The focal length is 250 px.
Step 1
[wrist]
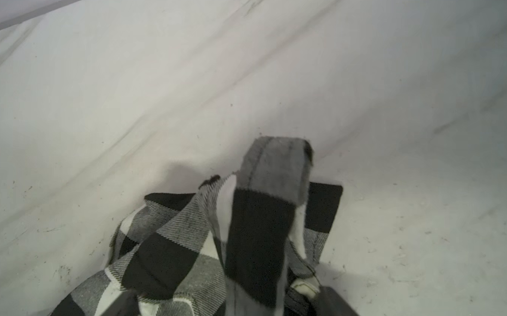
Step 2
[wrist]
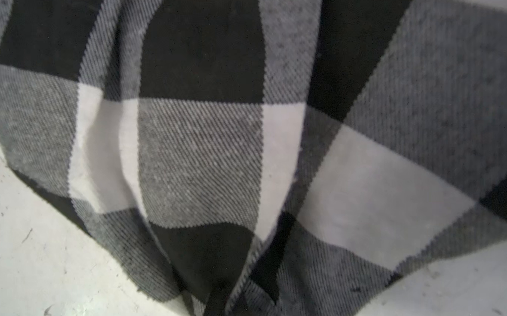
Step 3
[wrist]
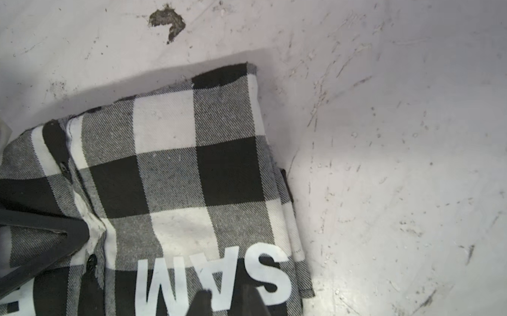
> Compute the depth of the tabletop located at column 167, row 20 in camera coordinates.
19.2 cm.
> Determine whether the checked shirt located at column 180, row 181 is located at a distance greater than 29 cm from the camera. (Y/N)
N.
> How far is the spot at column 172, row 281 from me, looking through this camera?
17.4 cm.
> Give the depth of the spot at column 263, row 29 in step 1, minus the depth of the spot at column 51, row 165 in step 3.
4.7 cm.
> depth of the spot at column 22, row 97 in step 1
30.5 cm.
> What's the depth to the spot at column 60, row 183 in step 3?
17.9 cm.
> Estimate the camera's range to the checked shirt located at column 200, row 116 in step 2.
8.2 cm.
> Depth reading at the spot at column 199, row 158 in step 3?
16.6 cm.
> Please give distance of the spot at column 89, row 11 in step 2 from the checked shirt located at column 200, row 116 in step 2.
5.6 cm.
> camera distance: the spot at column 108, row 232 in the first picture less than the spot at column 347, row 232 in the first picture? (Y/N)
N.
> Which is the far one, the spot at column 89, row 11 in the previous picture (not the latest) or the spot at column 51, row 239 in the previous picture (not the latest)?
The spot at column 51, row 239 in the previous picture (not the latest).
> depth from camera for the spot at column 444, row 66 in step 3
16.7 cm.
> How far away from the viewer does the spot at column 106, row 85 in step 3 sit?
20.4 cm.
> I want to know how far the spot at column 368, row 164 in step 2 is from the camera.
8.9 cm.
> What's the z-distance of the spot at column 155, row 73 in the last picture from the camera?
19.7 cm.
